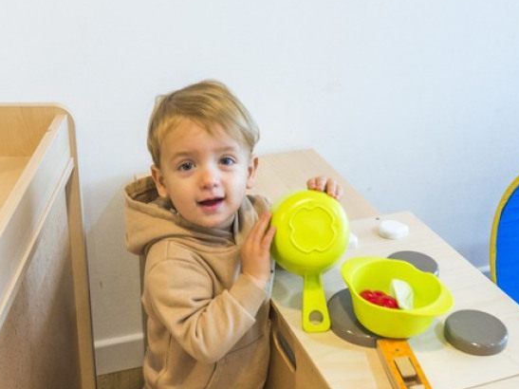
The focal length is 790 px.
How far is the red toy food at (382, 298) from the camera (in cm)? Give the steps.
Edge pixels: (359, 294), (400, 306)
Real size ~ 5.6 cm
Size in the image = sqrt((400 - 359)**2 + (306 - 294)**2) = 43 px
Depth = focal length * real size / size in the image = 790 * 5.6 / 43 = 102.9 cm
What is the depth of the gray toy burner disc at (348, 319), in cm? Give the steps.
Edge pixels: (339, 290), (373, 348)
Real size ~ 8.6 cm
Size in the image = sqrt((373 - 339)**2 + (348 - 290)**2) = 67 px
Depth = focal length * real size / size in the image = 790 * 8.6 / 67 = 101.4 cm
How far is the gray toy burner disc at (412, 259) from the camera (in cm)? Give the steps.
Edge pixels: (391, 254), (438, 273)
Real size ~ 7.4 cm
Size in the image = sqrt((438 - 391)**2 + (273 - 254)**2) = 51 px
Depth = focal length * real size / size in the image = 790 * 7.4 / 51 = 114.6 cm
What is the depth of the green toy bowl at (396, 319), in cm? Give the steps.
Edge pixels: (350, 298), (453, 298)
Real size ~ 13.4 cm
Size in the image = 453 - 350 = 103 px
Depth = focal length * real size / size in the image = 790 * 13.4 / 103 = 102.8 cm
